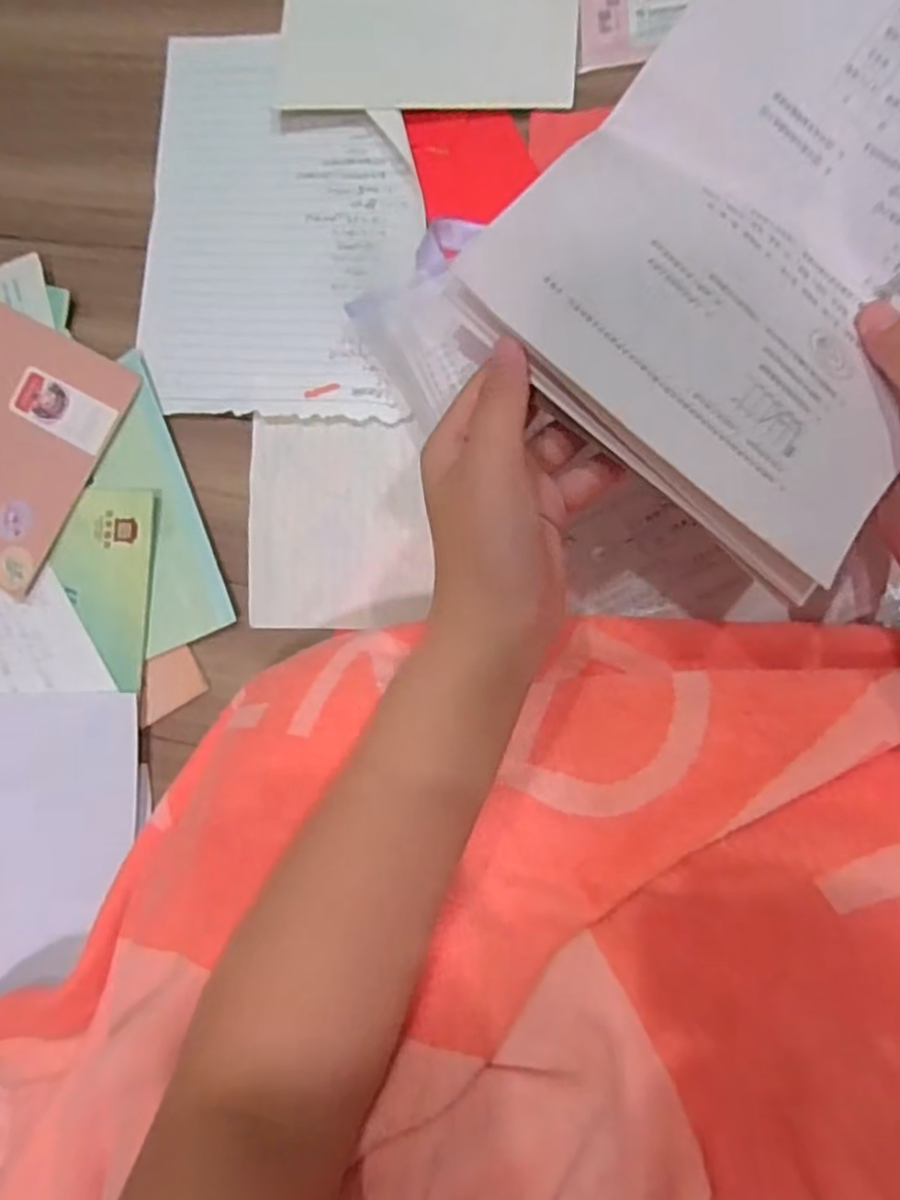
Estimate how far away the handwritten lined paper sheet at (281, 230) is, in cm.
51.4
